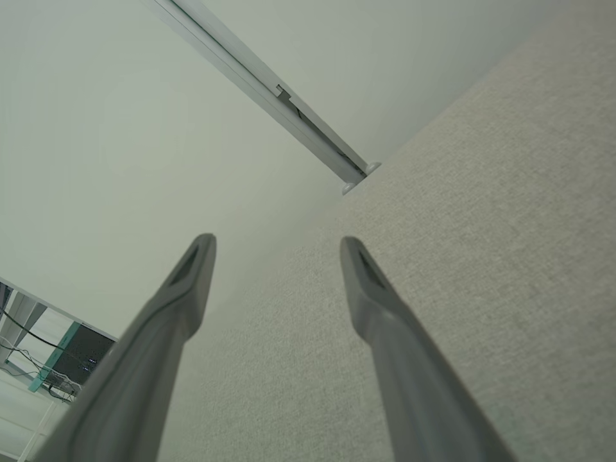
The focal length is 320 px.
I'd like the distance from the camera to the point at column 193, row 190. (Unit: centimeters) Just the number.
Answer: 73.9
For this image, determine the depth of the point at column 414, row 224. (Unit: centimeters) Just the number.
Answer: 27.4
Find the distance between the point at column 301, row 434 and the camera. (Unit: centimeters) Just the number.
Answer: 22.7
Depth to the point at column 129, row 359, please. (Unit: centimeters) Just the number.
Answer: 6.1
